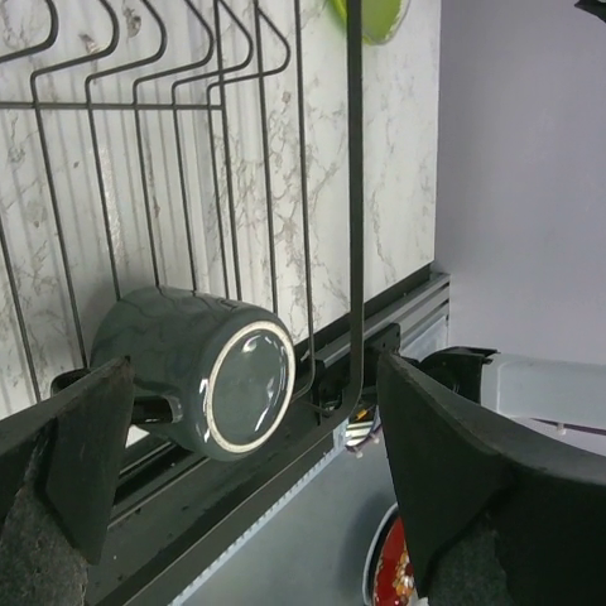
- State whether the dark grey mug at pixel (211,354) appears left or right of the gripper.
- left
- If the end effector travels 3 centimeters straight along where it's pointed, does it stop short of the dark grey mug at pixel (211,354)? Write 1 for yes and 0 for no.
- 1
